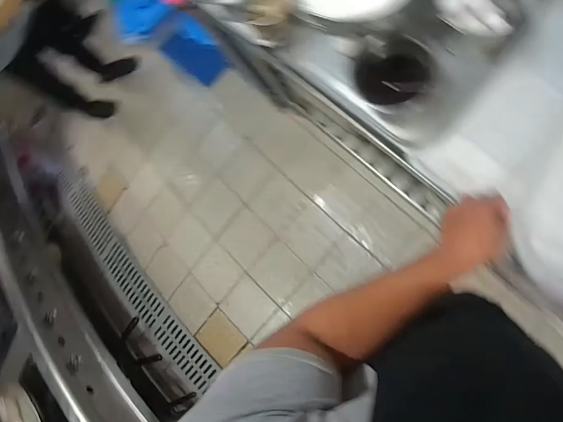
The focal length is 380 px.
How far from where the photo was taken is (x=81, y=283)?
5.205 ft

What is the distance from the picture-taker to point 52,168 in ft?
7.250

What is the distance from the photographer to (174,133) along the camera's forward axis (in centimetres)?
171.8

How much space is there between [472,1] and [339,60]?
0.272 m

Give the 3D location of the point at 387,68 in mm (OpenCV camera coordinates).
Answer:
(231, -325, 800)

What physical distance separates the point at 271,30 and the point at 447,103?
1.395ft

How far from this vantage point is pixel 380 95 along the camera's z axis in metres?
0.814

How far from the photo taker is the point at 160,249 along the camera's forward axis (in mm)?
1737

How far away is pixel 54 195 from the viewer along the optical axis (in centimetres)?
217.4

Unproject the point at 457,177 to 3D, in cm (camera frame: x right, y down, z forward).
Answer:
(28.4, -5.4, 57.5)

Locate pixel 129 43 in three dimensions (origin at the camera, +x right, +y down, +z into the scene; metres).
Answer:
(-0.643, -0.645, 1.351)

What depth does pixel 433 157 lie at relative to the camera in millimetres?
603

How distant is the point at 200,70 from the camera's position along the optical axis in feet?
5.352

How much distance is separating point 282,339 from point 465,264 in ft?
0.833

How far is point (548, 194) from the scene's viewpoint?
50.9 centimetres
